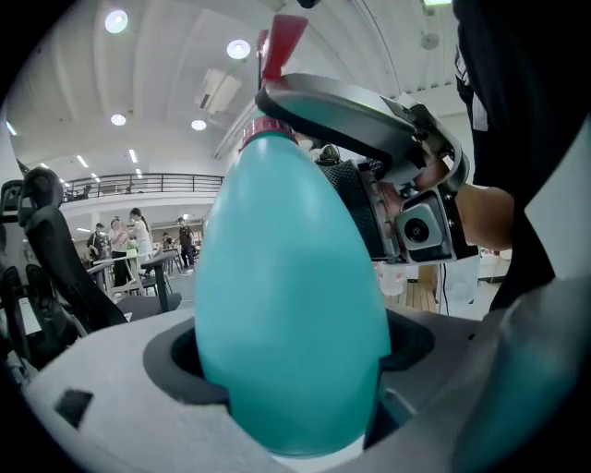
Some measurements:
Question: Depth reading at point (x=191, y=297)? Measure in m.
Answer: I'd say 1.78 metres.

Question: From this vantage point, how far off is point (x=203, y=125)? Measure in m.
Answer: It's 3.47 metres away.

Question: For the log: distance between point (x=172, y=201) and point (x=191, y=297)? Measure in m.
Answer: Approximately 4.43 metres.

